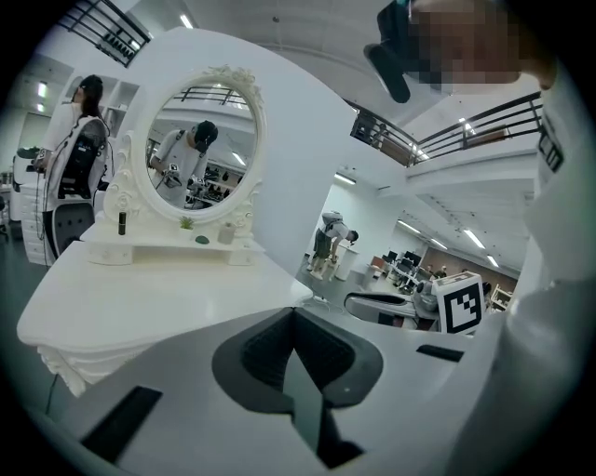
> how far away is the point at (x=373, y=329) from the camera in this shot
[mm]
Around 67mm.
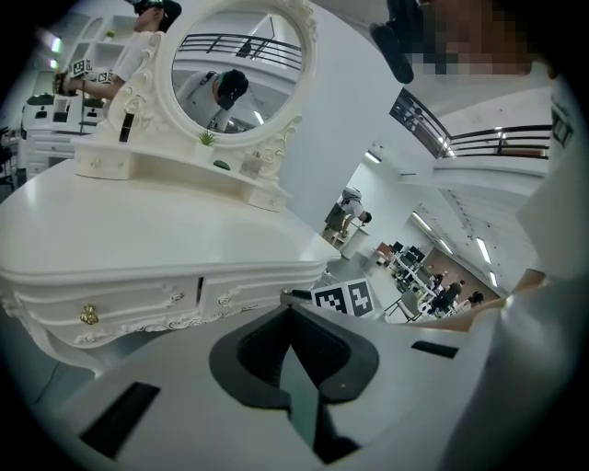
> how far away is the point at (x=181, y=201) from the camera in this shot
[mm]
Around 292mm.
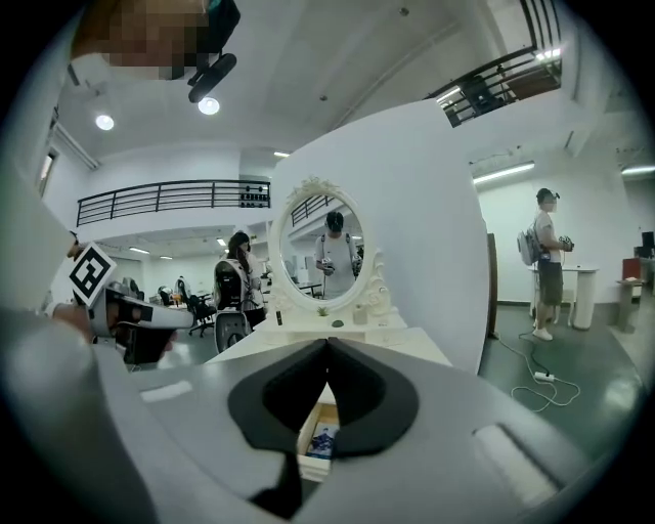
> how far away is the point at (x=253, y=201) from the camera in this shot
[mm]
Around 3803mm.
